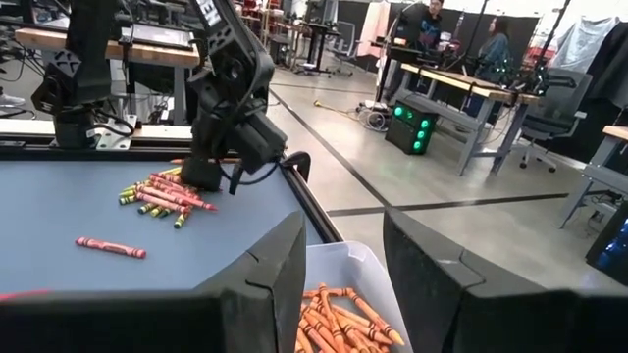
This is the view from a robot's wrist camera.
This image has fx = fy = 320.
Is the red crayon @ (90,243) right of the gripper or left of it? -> Aligning the TCP with the red crayon @ (90,243) requires a shift to the left.
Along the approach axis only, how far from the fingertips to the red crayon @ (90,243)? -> The axial distance from the jaws to the red crayon @ (90,243) is 22.4 centimetres.
